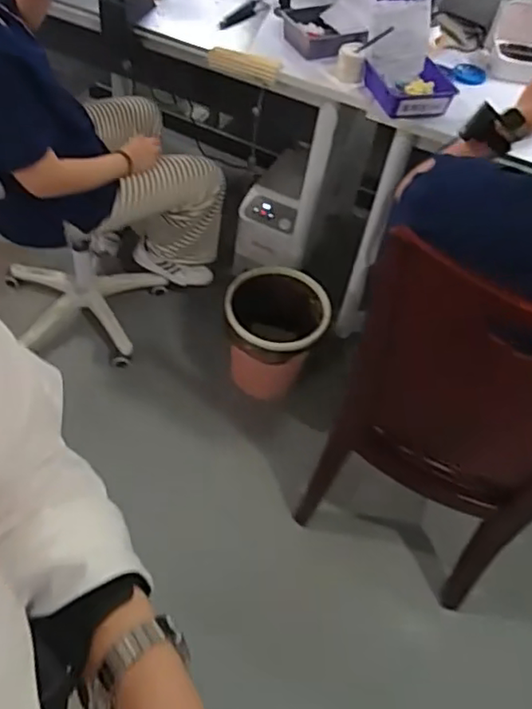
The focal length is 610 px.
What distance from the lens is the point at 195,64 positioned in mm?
1420

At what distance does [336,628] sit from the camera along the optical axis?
1399 millimetres

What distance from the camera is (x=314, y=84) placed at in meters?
1.314

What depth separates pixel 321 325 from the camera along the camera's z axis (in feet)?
5.046

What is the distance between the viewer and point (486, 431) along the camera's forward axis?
108.7 centimetres

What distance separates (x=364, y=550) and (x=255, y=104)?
1.094m

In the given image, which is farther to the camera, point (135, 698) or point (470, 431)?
point (470, 431)

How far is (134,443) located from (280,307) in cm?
52.4

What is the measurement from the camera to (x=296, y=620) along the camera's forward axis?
1.409 metres

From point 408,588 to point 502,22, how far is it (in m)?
1.324

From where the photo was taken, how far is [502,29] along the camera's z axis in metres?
1.422

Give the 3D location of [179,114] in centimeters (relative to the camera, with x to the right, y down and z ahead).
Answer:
(-35.3, -98.6, 233.5)

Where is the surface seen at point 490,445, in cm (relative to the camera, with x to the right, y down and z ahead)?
(37.0, 13.6, 110.7)

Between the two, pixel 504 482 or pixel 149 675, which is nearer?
pixel 149 675

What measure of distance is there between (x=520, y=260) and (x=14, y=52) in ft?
3.114

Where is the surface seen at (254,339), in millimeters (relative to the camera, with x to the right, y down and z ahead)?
(-32, -49, 1529)

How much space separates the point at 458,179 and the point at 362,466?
0.878 m

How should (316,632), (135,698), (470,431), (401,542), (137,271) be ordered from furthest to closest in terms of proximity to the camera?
(137,271) → (401,542) → (316,632) → (470,431) → (135,698)

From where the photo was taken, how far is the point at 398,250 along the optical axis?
2.850ft

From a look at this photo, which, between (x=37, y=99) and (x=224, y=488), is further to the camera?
(x=224, y=488)

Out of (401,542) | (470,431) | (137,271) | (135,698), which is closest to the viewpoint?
(135,698)

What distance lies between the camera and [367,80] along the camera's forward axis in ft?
4.269

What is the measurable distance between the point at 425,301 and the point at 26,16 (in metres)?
1.019
